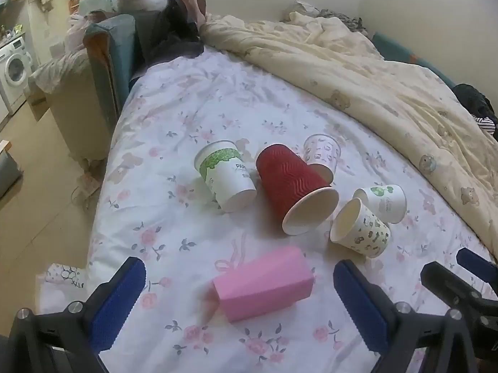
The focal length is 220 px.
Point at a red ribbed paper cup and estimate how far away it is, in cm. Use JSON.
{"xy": [302, 200], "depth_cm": 24.5}
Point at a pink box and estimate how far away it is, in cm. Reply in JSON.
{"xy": [270, 283], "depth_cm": 20.0}
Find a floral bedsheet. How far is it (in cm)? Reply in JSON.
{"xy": [284, 368], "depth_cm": 18.2}
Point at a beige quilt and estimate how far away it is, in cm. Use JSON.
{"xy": [402, 101], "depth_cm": 53.7}
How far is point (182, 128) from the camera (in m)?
0.403
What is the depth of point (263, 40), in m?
0.627
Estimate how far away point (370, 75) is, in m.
0.658
